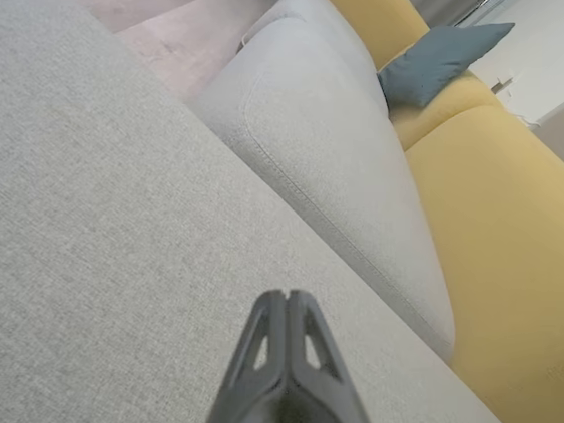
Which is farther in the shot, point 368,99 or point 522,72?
point 522,72

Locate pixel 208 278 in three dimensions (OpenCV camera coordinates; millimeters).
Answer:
(-45, 42, 302)

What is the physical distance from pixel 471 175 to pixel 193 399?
1209 mm

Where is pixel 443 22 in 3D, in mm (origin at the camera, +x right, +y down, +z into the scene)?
(1128, -1314, 3554)

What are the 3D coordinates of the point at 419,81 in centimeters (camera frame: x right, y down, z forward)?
(51.3, -48.1, 188.6)

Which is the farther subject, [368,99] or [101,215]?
[368,99]

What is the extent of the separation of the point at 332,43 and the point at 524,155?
2.408 feet

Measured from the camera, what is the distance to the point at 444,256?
1102 mm

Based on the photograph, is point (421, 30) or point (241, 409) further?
point (421, 30)

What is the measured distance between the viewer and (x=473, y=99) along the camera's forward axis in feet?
5.67

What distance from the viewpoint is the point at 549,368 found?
73.7cm

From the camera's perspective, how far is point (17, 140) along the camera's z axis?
26.0 cm

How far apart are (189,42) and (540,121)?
4.339 ft

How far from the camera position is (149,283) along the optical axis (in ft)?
0.85

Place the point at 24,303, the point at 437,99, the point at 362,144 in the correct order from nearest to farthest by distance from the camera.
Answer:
the point at 24,303 < the point at 362,144 < the point at 437,99

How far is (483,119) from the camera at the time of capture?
1.53 metres

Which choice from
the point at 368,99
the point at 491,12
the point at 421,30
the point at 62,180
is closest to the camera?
the point at 62,180

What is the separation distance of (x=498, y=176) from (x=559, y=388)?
605 mm

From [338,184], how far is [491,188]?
624mm

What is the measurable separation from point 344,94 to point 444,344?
2.059 feet

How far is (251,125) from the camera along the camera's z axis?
0.68 m

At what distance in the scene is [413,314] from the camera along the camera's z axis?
75.8 centimetres

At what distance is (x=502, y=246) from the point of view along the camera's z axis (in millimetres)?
996
